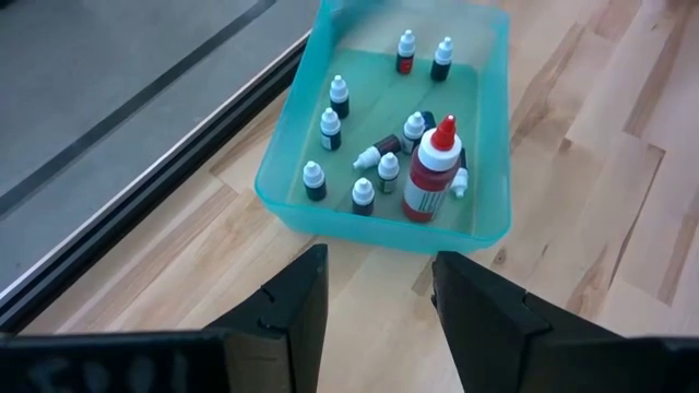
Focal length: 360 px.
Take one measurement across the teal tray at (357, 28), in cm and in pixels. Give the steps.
True size ~ 18.9 cm
Edge pixels: (277, 124), (508, 129)
Apparent size = sqrt((508 - 277)**2 + (129 - 124)**2) = 231 px
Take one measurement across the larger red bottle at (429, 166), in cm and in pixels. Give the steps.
True size ~ 3.2 cm
Edge pixels: (412, 158), (452, 177)
Apparent size = sqrt((452 - 412)**2 + (177 - 158)**2) = 44 px
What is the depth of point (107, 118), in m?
1.480
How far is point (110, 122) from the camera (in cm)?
147.0
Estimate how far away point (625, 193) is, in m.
0.326
